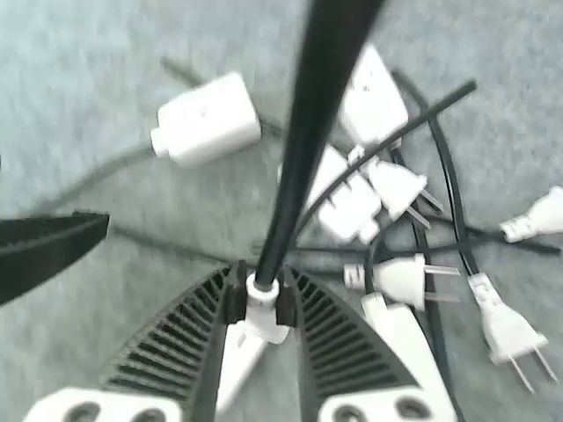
The depth of the point at 47,122 is 0.252 m.
The depth of the point at 249,47 is 0.255 m.
The depth of the point at 225,190 is 0.230 m.
The depth of the point at 397,68 is 0.243 m.
The depth of the point at 463,355 is 0.196 m.
The depth of the point at 413,217 is 0.210 m.
